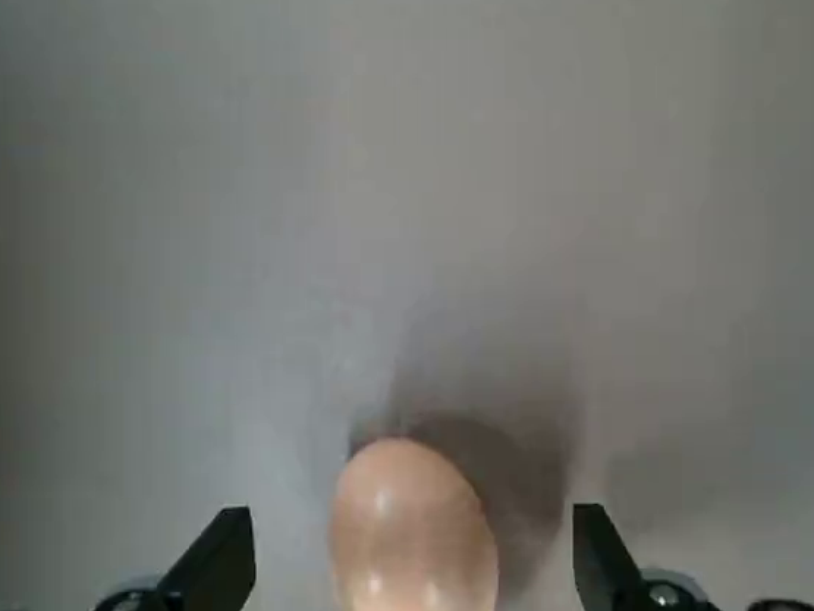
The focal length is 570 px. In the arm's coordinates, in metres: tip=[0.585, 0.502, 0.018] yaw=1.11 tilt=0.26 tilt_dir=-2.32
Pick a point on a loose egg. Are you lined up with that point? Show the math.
Loose egg: pixel (415, 548)
Going straight down, the gripper lands at: (418, 511)
Gap right in the picture ~ 0.006 m
Gap up in the picture ~ 0.000 m
Picture right, in the arm's axes = (cos(yaw), sin(yaw)) = (cos(1.11), sin(1.11)) = (0.445, 0.896)
Picture up, in the arm's axes = (-sin(yaw), cos(yaw)) = (-0.896, 0.445)
Move = gap right * picture right + gap up * picture up = 0.006 * (0.445, 0.896) + 0.000 * (-0.896, 0.445) = (0.003, 0.005) m
New position = tip + move = (0.585, 0.502) + (0.003, 0.005) = (0.588, 0.507) m
Distance to move = sqrt(0.003**2 + 0.005**2) = 0.006 m
Lined up (within 0.02 m)? 0.006 < 0.02, so yes
